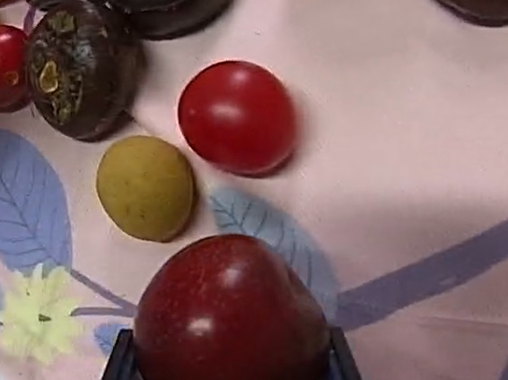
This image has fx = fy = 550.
To grasp the small tan fruit at pixel x=144, y=177, what opening width is needed? Measure in m. Answer: approximately 0.029 m
how wide the red tomato is? Measure in m. Answer: approximately 0.032 m
Please tell me the depth of the small tan fruit at pixel x=144, y=177 as seen from the camera. Measure in m. Answer: approximately 0.142 m
Is it the dark red plum-like fruit at pixel x=232, y=327 or the red tomato that's farther from the camera? Answer: the red tomato
